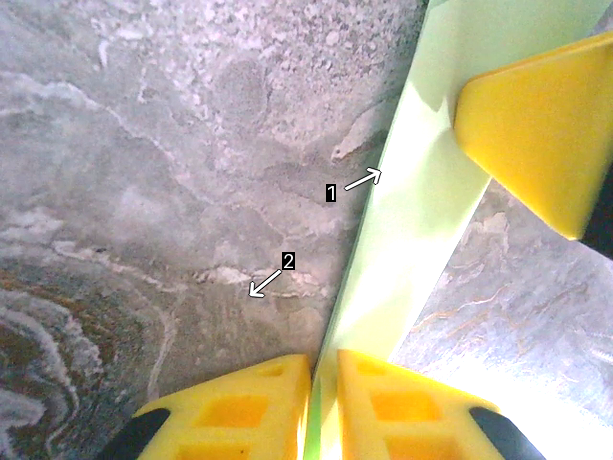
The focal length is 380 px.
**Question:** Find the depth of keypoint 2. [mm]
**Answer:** 80

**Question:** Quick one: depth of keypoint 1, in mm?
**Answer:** 90

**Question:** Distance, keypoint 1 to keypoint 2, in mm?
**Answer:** 41

